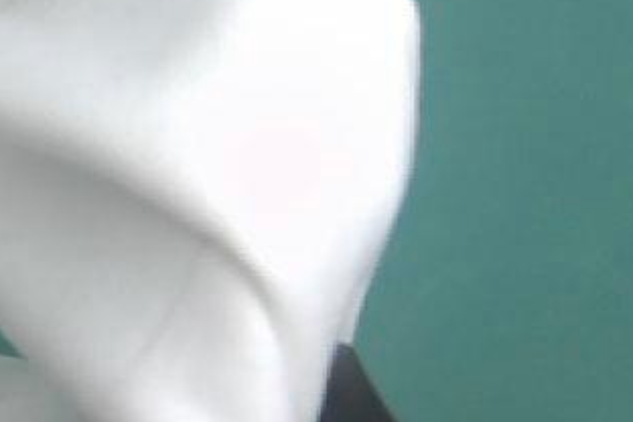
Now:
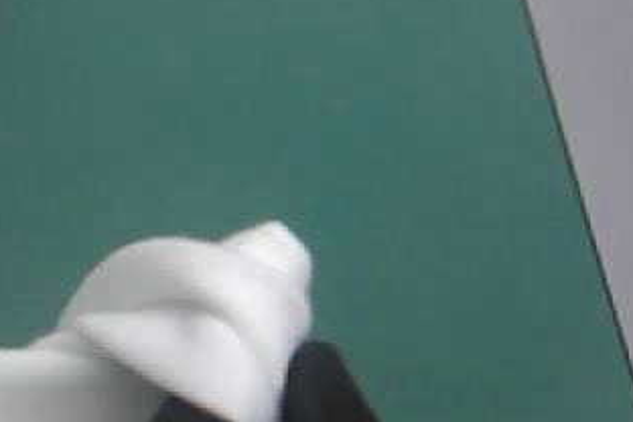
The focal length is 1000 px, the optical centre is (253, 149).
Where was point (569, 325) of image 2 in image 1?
out of view
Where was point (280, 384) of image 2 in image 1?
on the gripper
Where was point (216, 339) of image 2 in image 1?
moved
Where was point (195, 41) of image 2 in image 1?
out of view
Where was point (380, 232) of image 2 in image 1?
out of view
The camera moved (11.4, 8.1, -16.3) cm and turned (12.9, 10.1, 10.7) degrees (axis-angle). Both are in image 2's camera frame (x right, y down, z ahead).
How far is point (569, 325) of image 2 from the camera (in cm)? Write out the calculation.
In image 1: out of view, so can't triangulate
Depth ≈ 55.4 cm
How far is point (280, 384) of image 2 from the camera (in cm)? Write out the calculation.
In image 1: it moves with the camera, so can't triangulate
Depth ≈ 10.8 cm
